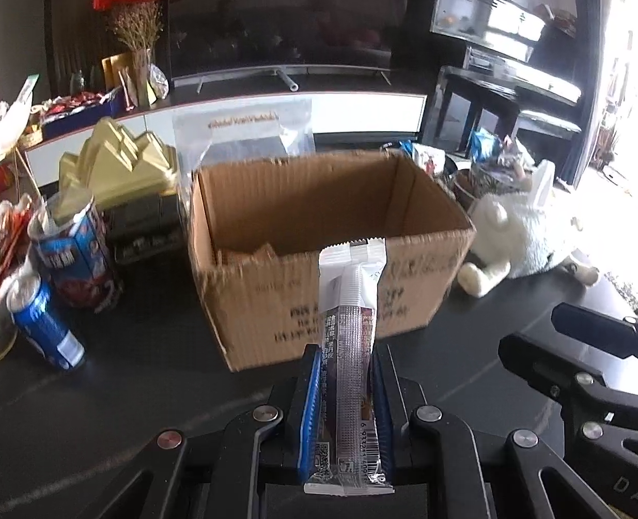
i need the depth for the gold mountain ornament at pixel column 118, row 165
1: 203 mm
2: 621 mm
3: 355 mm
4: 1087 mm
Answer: 3: 355 mm
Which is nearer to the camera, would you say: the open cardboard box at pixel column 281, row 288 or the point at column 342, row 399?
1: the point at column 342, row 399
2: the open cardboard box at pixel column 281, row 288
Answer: 1: the point at column 342, row 399
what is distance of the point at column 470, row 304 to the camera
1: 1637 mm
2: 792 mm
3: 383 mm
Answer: 3: 383 mm
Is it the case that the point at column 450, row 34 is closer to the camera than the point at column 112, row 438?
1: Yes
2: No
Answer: 2: No
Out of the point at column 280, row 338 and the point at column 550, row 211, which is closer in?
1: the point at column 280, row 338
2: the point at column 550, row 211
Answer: 1: the point at column 280, row 338
